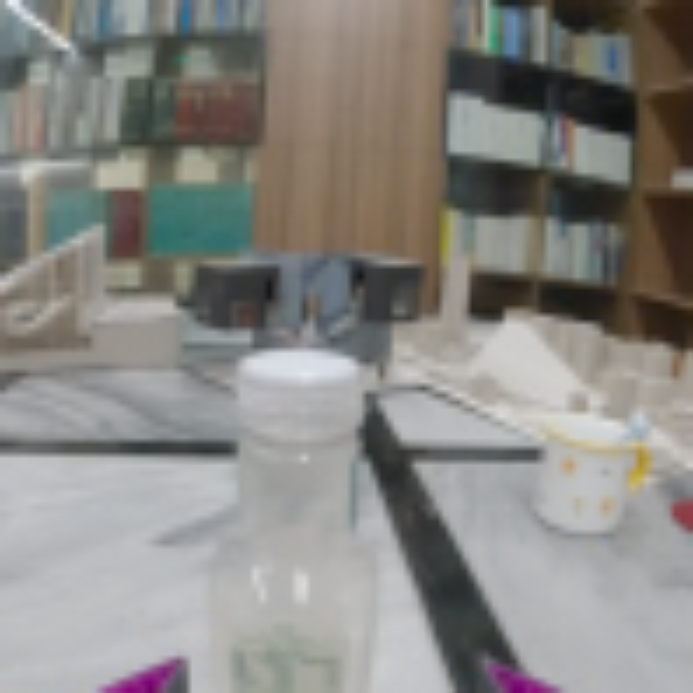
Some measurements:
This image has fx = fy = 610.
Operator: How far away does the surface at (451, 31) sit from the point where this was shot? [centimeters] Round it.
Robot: About 240 cm from the camera.
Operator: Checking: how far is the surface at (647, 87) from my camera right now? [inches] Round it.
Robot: About 97 in.
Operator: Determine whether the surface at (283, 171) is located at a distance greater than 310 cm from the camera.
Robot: no
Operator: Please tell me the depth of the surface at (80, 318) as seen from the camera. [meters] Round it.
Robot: Depth: 1.02 m.
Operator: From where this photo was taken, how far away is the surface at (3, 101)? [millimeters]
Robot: It's about 2226 mm away.
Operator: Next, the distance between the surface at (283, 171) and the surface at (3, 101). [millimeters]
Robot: Estimated: 1311 mm.
